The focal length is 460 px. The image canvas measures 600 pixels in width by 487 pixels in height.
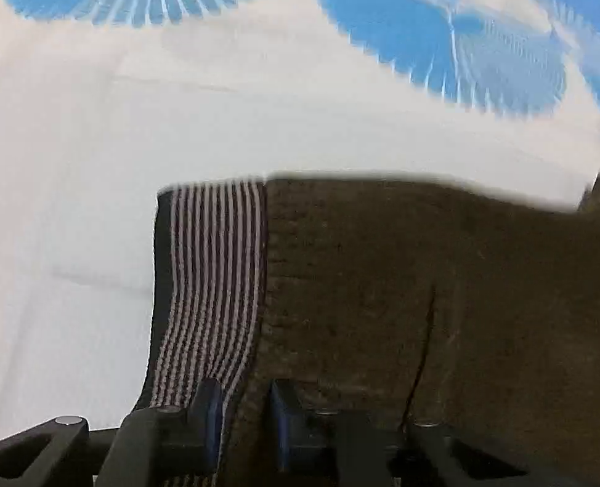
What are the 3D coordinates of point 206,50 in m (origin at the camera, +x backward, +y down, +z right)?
(-0.305, -0.140, -0.064)

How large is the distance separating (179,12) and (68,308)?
245mm

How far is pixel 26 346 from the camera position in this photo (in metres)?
0.195

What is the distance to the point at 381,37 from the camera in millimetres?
353

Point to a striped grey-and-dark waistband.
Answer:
(202,290)

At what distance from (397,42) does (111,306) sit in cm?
30.2

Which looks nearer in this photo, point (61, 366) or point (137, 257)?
point (61, 366)

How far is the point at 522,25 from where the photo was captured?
0.430 m

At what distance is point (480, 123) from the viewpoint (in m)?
0.330

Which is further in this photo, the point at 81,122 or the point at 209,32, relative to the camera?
the point at 209,32

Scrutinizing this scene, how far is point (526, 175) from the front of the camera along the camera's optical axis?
0.317 meters

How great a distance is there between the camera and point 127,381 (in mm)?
199

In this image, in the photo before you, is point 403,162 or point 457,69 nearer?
point 403,162

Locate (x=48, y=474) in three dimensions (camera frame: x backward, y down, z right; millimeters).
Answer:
(-65, 41, -44)

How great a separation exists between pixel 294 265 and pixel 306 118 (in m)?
0.159

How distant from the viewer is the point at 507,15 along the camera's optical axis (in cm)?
43.0

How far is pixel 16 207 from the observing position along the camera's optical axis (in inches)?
8.86

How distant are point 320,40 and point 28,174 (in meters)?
0.232
